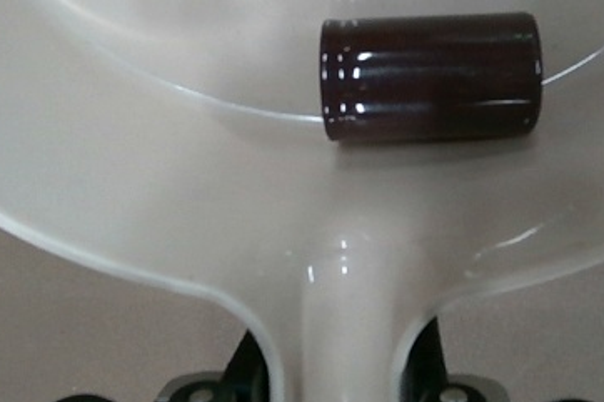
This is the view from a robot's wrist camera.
Measure longest side of the dark stubby cylinder at (429, 79). I need it in cm. 5.6 centimeters
Could you tell me the width of the dark stubby cylinder at (429, 79) in cm? 3.2 centimeters
Range to the dark stubby cylinder at (429, 79) in cm? 16.3 centimeters
